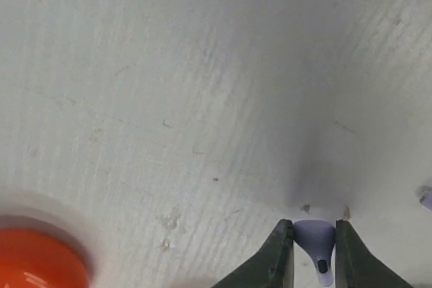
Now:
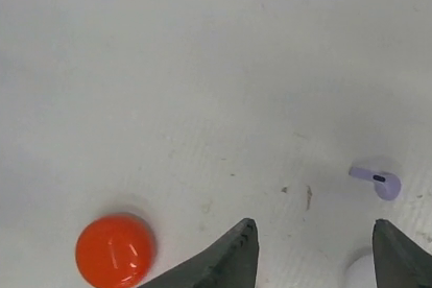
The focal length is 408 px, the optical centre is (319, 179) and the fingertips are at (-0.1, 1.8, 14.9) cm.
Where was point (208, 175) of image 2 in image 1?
[172, 176]
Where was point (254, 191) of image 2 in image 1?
[251, 204]
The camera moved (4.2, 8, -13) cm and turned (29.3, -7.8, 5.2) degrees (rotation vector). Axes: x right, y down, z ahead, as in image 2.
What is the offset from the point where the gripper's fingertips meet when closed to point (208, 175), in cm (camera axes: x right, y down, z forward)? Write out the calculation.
In image 1: (172, 176)
Lens distortion: small
Without the rotation = (172, 176) rotated by (-29.3, 7.8, -5.2) degrees = (227, 412)
Disparity in y = 412 − 175 = 237 px
Pixels from centre = 412 − 179 = 233 px
Depth = (focal length × move down − pixels from centre × move ahead) ÷ disparity = (408 × 8 − 233 × (-13)) ÷ 237 = (3264 − (-3029)) ÷ 237 = 6293 ÷ 237 = 26.6 cm
Right of the camera = (x − centre x) × depth ÷ focal length = (208 − 319) × 26.6 ÷ 408 = -7.2 cm
Down from the camera = (y − centre y) × depth ÷ focal length = (175 − 179) × 26.6 ÷ 408 = -0.3 cm
From the fingertips = (right, down, depth) − fingertips = (-7.2, -0.3, 26.6) − (-0.1, 1.8, 14.9) = (-7.1, -2.1, 11.7) cm
Between the fingers? no
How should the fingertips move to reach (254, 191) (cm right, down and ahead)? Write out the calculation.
In image 1: (251, 204)
Lens distortion: small
Without the rotation = (251, 204) rotated by (-29.3, 7.8, -5.2) degrees = (315, 445)
Disparity in y = 445 − 191 = 254 px
Pixels from centre = 445 − 179 = 266 px
Depth = (focal length × move down − pixels from centre × move ahead) ÷ disparity = (408 × 8 − 266 × (-13)) ÷ 254 = (3264 − (-3458)) ÷ 254 = 6722 ÷ 254 = 26.5 cm
Right of the camera = (x − centre x) × depth ÷ focal length = (254 − 319) × 26.5 ÷ 408 = -4.2 cm
Down from the camera = (y − centre y) × depth ÷ focal length = (191 − 179) × 26.5 ÷ 408 = 0.8 cm
From the fingertips = (right, down, depth) − fingertips = (-4.2, 0.8, 26.5) − (-0.1, 1.8, 14.9) = (-4.1, -1.0, 11.6) cm
Between the fingers? no
